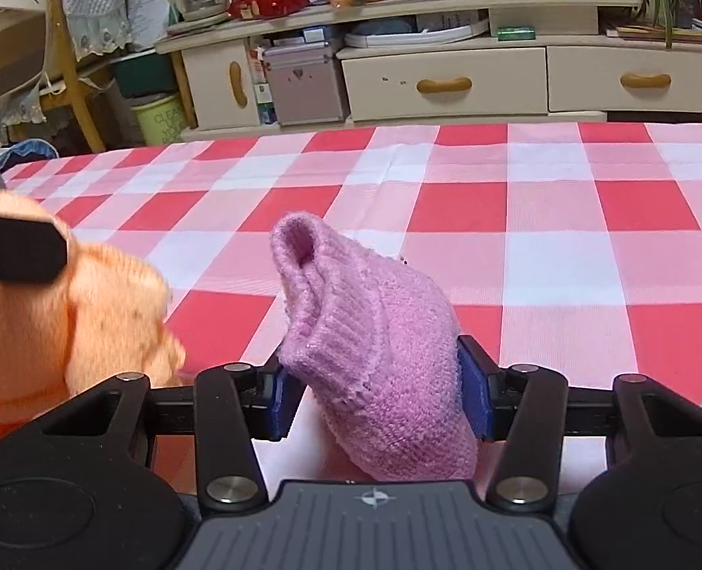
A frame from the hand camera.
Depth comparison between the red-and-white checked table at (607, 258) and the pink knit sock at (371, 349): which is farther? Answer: red-and-white checked table
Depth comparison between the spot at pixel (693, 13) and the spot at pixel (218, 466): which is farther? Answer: spot at pixel (693, 13)
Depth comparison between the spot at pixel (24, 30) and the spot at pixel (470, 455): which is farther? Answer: spot at pixel (24, 30)
